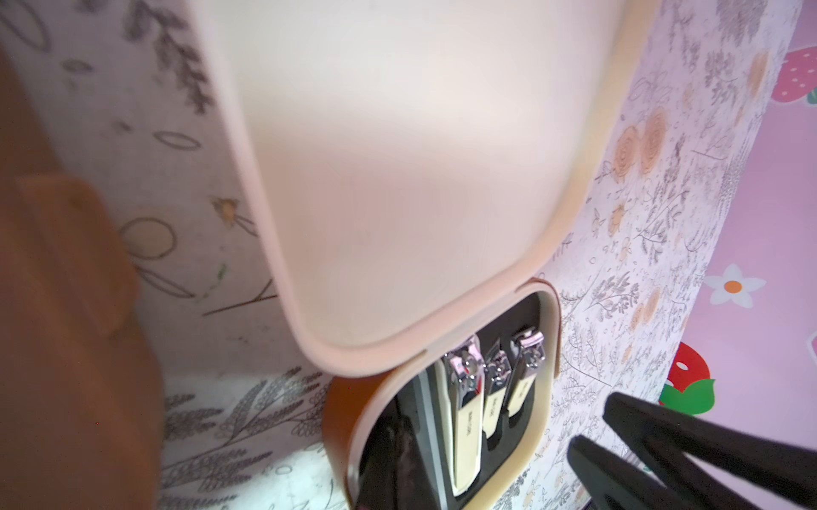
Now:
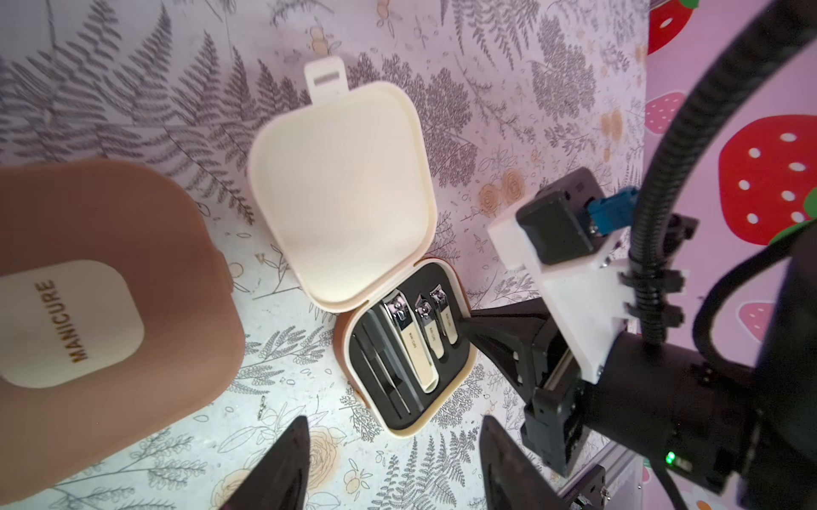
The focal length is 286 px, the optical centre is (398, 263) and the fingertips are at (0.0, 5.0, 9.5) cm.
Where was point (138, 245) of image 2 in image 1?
out of view
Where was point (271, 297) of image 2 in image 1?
[252, 309]
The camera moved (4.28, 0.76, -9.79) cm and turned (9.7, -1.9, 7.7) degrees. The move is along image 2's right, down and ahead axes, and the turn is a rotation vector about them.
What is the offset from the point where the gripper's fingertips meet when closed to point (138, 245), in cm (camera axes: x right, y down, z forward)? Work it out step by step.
In image 1: out of view, so can't triangulate
Depth ≈ 11.3 cm
Right of the camera = (x - centre x) * depth / focal length = (138 - 398) * 11.3 / 286 = -10.3 cm
Down from the camera = (y - centre y) * depth / focal length = (245 - 263) * 11.3 / 286 = -0.7 cm
From the fingertips = (right, down, depth) - fingertips = (-10.3, -0.7, 11.3) - (0.0, 5.0, 9.5) = (-10.3, -5.7, 1.8) cm
Would the fingertips close on that exact spot? no
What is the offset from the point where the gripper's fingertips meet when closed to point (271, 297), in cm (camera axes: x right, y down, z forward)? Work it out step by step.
In image 1: (252, 309)
Lens distortion: small
Without the rotation = (252, 309) rotated by (-9.7, 1.9, -7.7) degrees = (268, 379)
Disparity in y = 379 - 297 = 82 px
Pixels from centre = 379 - 263 = 116 px
Depth = (focal length * move down - pixels from centre * move ahead) / disparity = (286 * 0.76 - 116 * (-9.79)) / 82 = (217.36 - (-1135.64)) / 82 = 1353 / 82 = 16.5 cm
Right of the camera ≈ -7.4 cm
Down from the camera ≈ 1.8 cm
From the fingertips = (right, down, depth) - fingertips = (-7.4, 1.8, 16.5) - (0.0, 5.0, 9.5) = (-7.4, -3.2, 7.0) cm
Would the fingertips close on that exact spot? no
